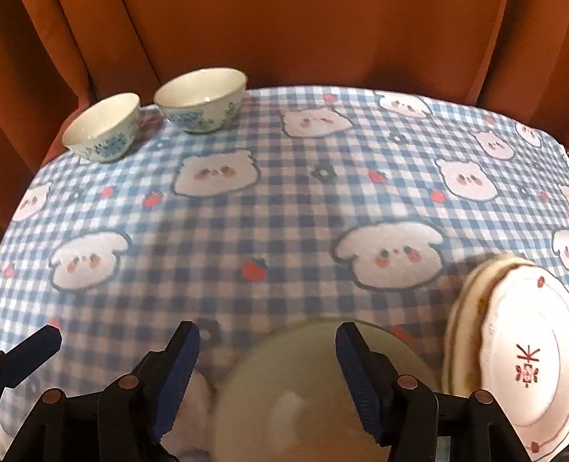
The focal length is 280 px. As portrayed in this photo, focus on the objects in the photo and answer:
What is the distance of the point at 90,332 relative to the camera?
0.203m

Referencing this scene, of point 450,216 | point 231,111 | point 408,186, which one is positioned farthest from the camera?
point 231,111

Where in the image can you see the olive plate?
(305, 439)

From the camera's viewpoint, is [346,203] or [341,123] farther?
[341,123]

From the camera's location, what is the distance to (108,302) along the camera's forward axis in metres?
0.222

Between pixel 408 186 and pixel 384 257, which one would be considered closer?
pixel 384 257

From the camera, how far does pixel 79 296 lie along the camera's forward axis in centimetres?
22.4

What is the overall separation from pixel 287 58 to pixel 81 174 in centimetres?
37.6

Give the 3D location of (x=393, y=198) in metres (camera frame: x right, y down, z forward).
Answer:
(0.121, -0.038, 0.290)

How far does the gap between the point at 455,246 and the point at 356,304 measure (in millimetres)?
135

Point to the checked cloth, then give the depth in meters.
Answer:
(291, 228), 0.270 meters

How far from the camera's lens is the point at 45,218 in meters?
0.290

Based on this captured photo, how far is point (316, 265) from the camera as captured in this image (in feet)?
0.807

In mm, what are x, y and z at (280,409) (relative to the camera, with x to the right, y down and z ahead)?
(-1, 88, 117)

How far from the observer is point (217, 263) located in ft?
0.811

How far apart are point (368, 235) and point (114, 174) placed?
1.101 ft

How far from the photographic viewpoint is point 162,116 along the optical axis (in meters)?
0.406

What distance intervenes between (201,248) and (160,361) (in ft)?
0.601

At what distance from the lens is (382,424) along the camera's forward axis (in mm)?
60
